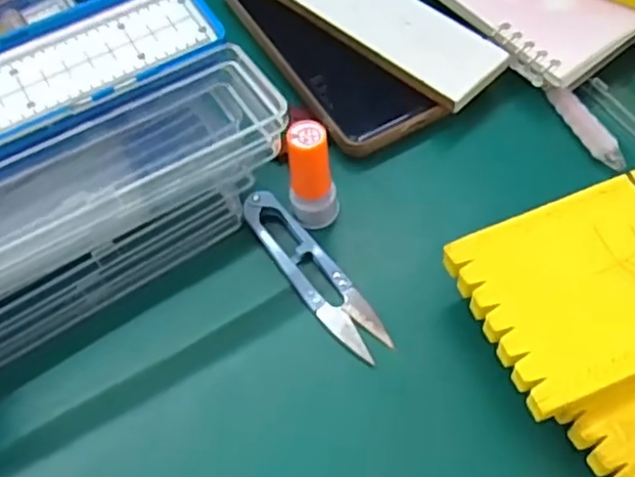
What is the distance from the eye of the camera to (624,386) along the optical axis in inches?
9.91

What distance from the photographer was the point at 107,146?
28.4 cm

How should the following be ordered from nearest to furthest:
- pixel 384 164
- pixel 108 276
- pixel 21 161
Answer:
pixel 21 161 → pixel 108 276 → pixel 384 164

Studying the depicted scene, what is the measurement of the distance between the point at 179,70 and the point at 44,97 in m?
0.058

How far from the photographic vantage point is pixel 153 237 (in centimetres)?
30.4

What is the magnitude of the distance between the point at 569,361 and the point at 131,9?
0.796 ft

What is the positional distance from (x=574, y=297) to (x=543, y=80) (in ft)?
0.463

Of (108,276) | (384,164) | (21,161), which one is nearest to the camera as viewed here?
(21,161)

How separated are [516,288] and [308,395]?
0.334 ft

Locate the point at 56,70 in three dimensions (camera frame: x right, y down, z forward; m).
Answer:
(-0.113, -0.073, 0.287)

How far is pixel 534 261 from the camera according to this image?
27.2cm

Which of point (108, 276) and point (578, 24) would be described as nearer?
point (108, 276)

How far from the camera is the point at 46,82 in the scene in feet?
0.931

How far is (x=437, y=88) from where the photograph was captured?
1.132ft

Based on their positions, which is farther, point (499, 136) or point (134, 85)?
point (499, 136)

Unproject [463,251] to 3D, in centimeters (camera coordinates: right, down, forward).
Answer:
(6.2, 0.5, 27.7)

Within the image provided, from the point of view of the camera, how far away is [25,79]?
11.19 inches

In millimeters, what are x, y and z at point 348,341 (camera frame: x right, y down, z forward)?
(14, 46, 295)

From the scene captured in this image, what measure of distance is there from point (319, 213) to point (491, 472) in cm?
14.0

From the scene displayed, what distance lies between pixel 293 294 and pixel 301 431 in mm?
62

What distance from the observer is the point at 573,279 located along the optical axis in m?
0.266

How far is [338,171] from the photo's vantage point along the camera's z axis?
346 mm

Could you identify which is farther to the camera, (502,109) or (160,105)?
(502,109)
